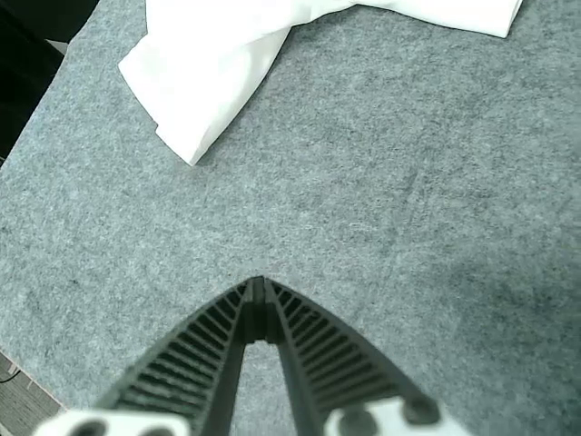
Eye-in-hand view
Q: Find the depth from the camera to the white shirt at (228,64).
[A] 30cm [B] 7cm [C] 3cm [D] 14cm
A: [A] 30cm
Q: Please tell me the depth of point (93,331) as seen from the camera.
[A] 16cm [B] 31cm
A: [B] 31cm
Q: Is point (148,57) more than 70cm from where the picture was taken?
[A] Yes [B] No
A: [B] No
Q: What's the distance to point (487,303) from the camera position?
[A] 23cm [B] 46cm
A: [A] 23cm
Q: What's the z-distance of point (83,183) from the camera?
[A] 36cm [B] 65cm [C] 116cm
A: [A] 36cm
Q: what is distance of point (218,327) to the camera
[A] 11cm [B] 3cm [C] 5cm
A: [A] 11cm
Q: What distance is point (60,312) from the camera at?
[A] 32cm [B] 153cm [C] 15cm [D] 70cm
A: [A] 32cm
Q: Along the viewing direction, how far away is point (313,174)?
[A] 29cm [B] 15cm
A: [A] 29cm
